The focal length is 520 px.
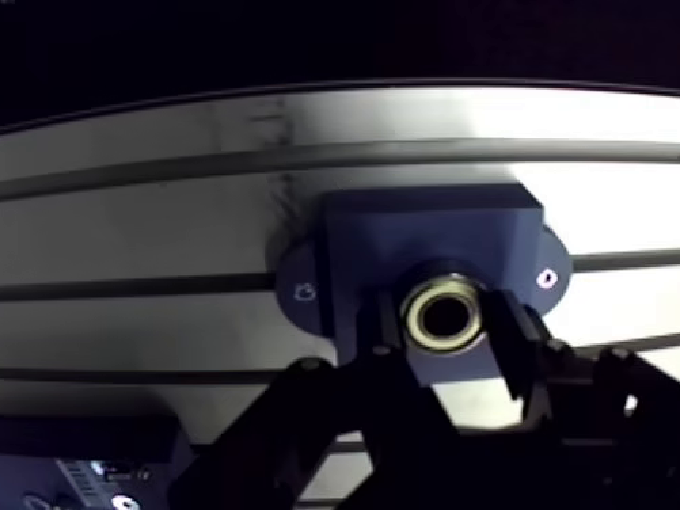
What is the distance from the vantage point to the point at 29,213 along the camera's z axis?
0.193 meters

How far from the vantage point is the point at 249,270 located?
206 millimetres

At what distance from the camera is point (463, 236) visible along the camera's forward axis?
0.174 meters

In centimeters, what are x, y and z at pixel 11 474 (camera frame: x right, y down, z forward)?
(-21.4, 14.1, 26.7)

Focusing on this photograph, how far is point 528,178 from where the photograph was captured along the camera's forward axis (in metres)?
0.189

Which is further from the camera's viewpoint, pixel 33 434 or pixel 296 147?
pixel 33 434

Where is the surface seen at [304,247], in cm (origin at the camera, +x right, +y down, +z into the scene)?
(-1.3, -0.3, 19.3)

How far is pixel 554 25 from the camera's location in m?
0.164

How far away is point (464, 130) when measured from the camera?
0.593 ft

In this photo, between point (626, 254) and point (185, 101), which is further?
point (626, 254)

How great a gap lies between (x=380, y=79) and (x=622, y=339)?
16.8 centimetres

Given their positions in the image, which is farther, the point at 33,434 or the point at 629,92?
the point at 33,434

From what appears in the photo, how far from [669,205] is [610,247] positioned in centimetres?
3.5

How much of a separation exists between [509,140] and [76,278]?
188mm

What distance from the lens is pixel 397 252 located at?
0.176 meters

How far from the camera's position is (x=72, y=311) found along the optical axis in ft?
0.707

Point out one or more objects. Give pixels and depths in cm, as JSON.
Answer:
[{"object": "bearing", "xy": [447, 315], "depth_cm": 18.0}, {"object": "slotted table", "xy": [677, 204], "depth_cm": 19.3}, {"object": "blue housing", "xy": [426, 231], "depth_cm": 17.3}]

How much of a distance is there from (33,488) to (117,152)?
0.242 m
